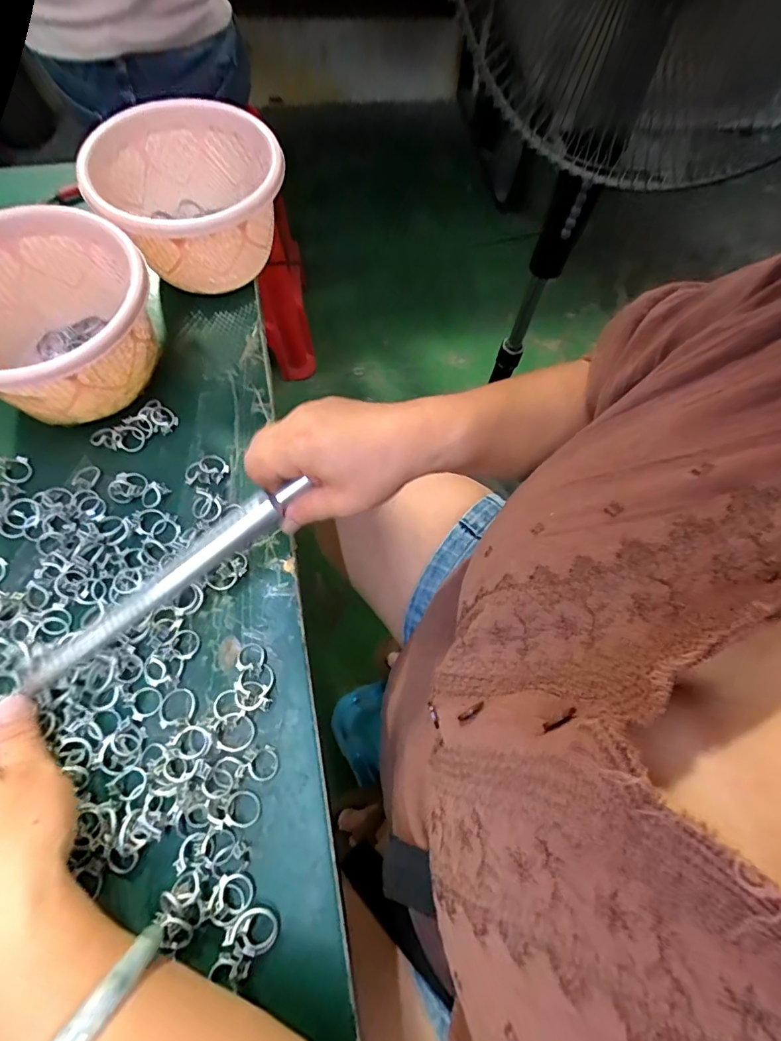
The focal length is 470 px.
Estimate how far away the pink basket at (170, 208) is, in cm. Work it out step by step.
Edge pixels: (75, 176), (284, 176)
True span ~ 17.6 cm
Span in pixels = 284 - 75 = 209 px
Distance from the camera = focal length * true span / span in pixels = 470 * 17.6 / 209 = 39.6 cm
